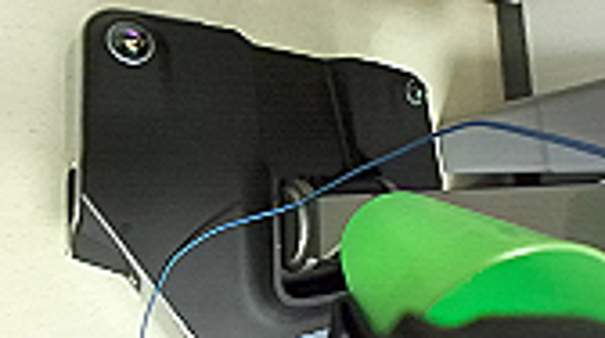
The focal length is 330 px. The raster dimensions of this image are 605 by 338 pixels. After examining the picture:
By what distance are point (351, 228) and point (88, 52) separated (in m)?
0.390

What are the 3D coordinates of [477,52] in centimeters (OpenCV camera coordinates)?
(71.8, -48.2, 134.1)

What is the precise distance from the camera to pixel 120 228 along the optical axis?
1.223 ft

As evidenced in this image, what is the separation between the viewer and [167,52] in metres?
0.436

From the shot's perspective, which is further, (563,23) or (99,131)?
(563,23)

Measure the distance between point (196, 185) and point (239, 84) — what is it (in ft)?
0.524

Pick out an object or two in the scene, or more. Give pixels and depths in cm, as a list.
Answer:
- small bright green plastic bowl [451,264]: 11.2 cm

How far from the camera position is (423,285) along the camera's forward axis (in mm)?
115

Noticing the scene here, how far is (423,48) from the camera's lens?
116.1 centimetres

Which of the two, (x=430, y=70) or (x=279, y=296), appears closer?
(x=279, y=296)

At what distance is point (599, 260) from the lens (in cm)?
11.8

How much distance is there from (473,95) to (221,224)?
123.7 cm

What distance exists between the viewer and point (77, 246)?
408mm

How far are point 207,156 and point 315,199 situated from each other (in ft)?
0.521

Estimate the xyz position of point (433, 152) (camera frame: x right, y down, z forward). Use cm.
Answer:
(28.0, -3.5, 69.6)

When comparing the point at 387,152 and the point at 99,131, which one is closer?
the point at 99,131

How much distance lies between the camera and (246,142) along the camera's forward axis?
0.460 m

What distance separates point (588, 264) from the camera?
0.121 metres
